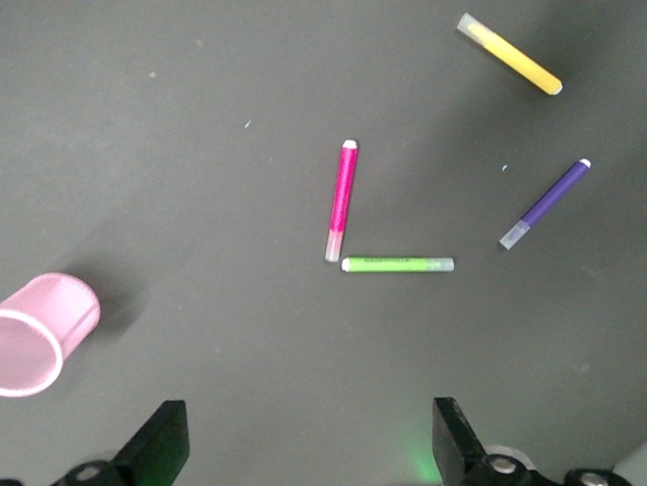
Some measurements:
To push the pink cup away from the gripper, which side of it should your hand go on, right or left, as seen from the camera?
Right.

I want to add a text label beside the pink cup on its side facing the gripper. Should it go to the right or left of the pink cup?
Right.

